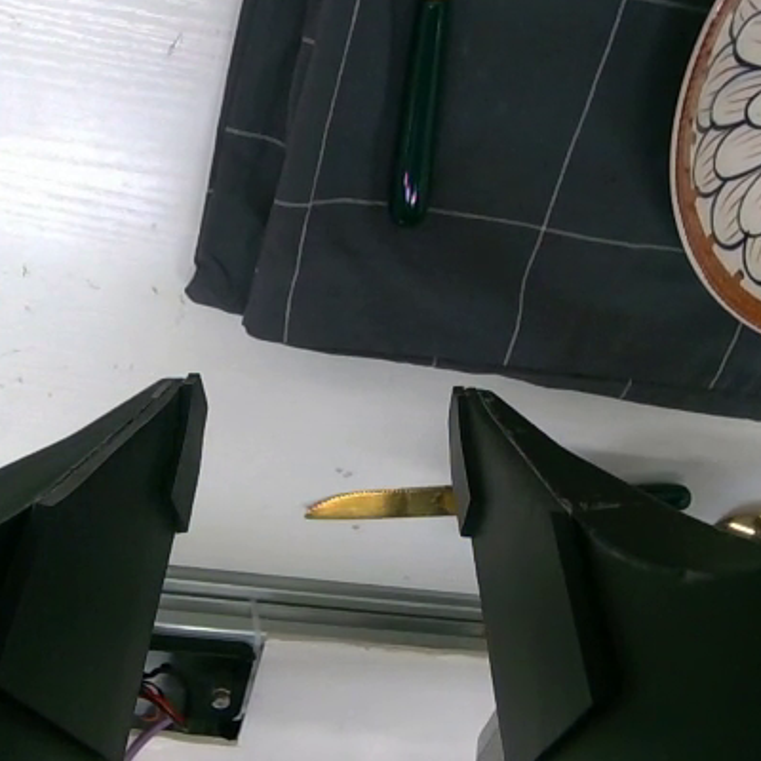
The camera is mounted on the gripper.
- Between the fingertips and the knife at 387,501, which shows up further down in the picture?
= the knife at 387,501
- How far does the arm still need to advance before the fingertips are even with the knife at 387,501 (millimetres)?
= 88
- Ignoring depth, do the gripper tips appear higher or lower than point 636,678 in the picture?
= higher
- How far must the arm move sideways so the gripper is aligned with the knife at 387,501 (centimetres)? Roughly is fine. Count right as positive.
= 2
